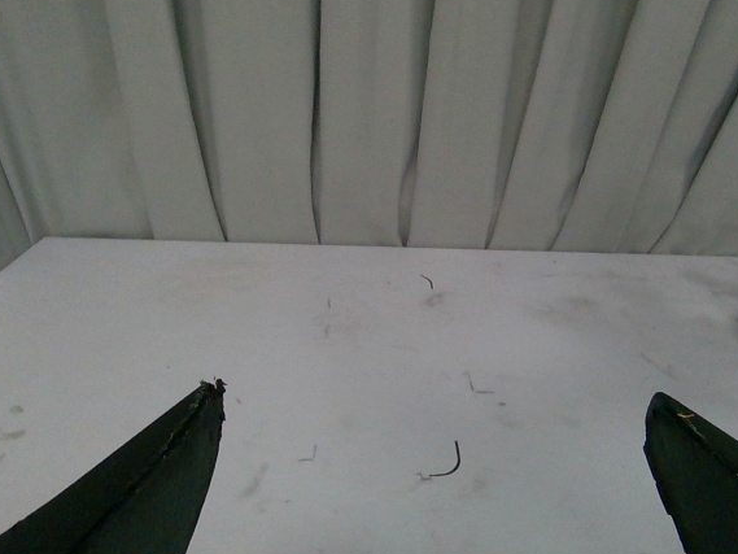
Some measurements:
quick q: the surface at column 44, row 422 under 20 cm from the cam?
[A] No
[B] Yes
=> [A] No
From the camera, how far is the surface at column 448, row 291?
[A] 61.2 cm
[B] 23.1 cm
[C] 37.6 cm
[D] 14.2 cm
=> [A] 61.2 cm
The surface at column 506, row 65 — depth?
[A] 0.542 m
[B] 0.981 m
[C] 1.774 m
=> [A] 0.542 m
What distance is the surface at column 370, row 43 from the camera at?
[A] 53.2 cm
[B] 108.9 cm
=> [A] 53.2 cm
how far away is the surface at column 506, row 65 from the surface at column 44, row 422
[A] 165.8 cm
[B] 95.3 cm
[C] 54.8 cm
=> [C] 54.8 cm
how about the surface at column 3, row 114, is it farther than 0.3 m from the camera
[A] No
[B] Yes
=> [B] Yes
